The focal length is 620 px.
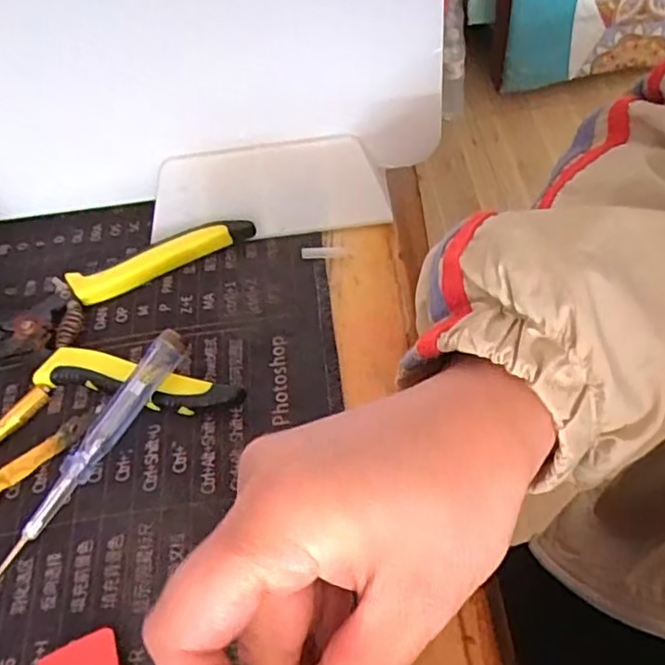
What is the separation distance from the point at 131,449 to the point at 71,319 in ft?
0.284

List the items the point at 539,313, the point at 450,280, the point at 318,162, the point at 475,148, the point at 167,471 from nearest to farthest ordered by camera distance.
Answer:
the point at 539,313
the point at 450,280
the point at 167,471
the point at 318,162
the point at 475,148

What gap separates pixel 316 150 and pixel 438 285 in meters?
0.133

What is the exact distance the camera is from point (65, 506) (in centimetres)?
26.5

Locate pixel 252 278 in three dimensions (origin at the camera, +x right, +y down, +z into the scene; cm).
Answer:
(-4.3, -2.9, 33.6)

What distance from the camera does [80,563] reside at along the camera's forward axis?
25.1cm

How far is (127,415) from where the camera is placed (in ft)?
0.892

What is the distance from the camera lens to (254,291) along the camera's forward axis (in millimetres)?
330

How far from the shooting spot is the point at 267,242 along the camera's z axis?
0.351 meters

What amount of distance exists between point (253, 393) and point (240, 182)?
0.398 ft

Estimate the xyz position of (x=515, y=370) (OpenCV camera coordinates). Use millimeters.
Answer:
(57, 12, 193)

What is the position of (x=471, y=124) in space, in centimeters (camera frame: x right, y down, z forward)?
(33.8, -50.6, 151.7)

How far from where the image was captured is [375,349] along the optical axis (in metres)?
0.303

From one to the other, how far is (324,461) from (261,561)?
0.097 ft

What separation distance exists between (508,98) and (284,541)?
158.0 cm

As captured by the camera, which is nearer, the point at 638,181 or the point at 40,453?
the point at 638,181

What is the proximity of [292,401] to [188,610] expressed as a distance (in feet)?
0.463

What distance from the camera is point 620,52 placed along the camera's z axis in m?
1.468

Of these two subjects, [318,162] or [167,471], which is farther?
[318,162]

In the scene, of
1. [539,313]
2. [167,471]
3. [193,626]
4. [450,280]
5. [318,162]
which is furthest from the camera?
[318,162]

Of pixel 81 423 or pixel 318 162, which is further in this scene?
pixel 318 162

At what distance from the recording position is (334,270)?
336mm

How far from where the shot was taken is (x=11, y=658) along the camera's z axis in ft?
0.767
